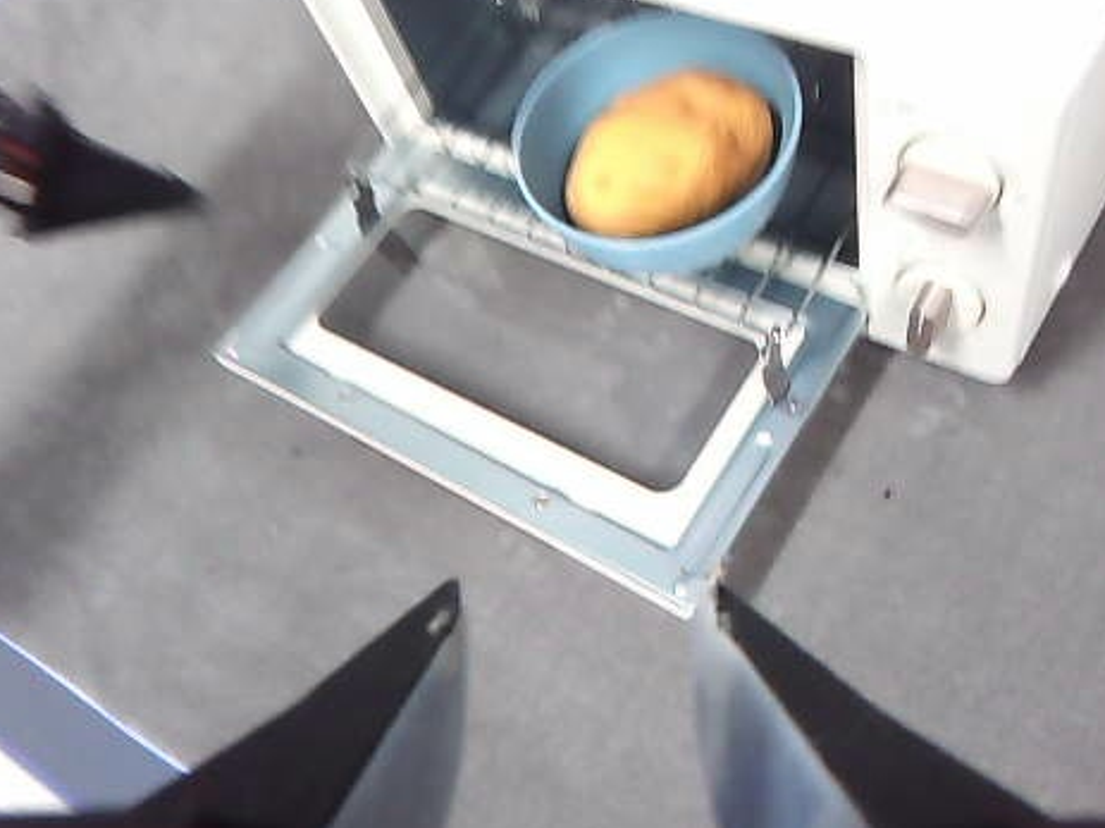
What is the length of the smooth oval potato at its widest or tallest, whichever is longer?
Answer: About 93 millimetres.
